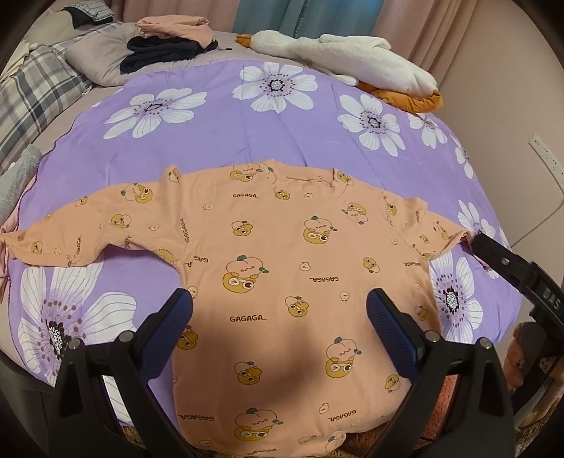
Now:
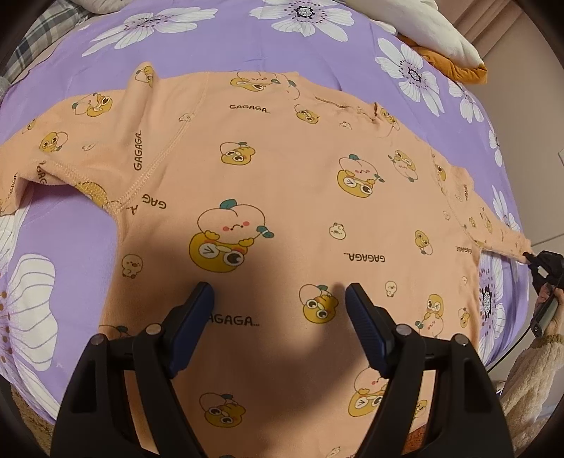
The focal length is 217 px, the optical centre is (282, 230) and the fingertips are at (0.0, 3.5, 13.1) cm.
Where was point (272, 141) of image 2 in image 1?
[262, 218]
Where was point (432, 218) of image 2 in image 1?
[379, 246]
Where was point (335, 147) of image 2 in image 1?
[301, 214]
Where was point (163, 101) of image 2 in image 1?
[189, 194]
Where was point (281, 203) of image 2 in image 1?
[270, 254]
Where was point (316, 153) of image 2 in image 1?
[289, 221]
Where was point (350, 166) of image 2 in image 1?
[312, 225]
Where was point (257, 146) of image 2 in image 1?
[253, 222]
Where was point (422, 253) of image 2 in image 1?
[370, 272]
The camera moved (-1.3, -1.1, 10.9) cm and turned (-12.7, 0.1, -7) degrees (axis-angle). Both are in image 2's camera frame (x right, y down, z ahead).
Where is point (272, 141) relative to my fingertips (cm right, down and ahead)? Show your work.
Match in image 1: (262, 218)
Lens distortion: too large to triangulate
Estimated depth ≈ 15.3 cm
Right of the camera ≈ -0.8 cm
Down from the camera ≈ -6.6 cm
From the fingertips = (right, down, depth) - fingertips = (-0.8, -6.6, 15.3) - (0.0, 3.5, 13.1) = (-0.8, -10.1, 2.2) cm
Between the fingers? no
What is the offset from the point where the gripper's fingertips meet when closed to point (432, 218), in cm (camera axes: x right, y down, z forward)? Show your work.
Match in image 1: (379, 246)
Lens distortion: too large to triangulate
Estimated depth ≈ 18.5 cm
Right of the camera ≈ 15.5 cm
Down from the camera ≈ -1.2 cm
From the fingertips = (right, down, depth) - fingertips = (15.5, -1.2, 18.5) - (0.0, 3.5, 13.1) = (15.5, -4.7, 5.4) cm
Between the fingers? no
